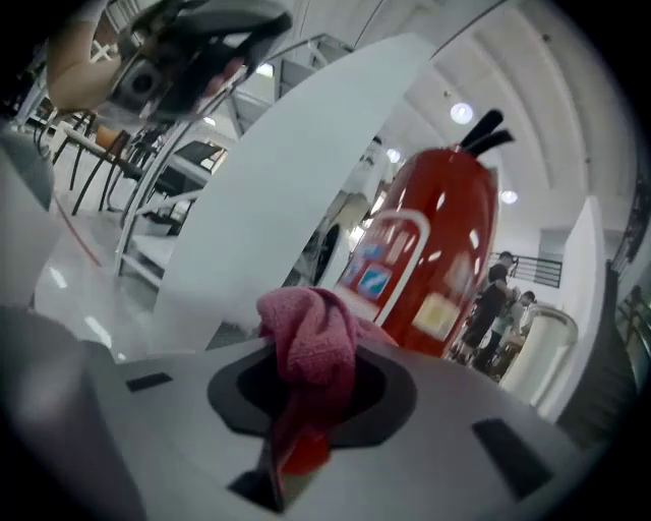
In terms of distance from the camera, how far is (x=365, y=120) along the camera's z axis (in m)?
0.374

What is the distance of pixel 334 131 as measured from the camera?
13.94 inches

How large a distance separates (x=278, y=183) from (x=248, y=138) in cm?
14.3

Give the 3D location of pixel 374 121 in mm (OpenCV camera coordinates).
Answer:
(167, -446, 383)

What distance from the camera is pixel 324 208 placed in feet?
1.281

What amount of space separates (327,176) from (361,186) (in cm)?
94.6

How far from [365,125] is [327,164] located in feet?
0.668

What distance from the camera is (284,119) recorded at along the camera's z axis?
0.311 meters

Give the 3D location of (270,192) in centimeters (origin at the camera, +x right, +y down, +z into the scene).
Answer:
(-12.7, -16.1, 34.2)

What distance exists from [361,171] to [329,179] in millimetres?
1035

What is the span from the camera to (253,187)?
12.93 inches

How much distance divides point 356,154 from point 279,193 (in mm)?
251

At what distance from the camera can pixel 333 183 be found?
383 millimetres

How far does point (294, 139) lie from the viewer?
33.0cm

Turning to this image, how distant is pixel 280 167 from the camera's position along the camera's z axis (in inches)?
13.20

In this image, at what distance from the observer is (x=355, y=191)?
3.952 ft

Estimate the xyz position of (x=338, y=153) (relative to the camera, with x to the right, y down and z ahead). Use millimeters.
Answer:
(42, -292, 370)
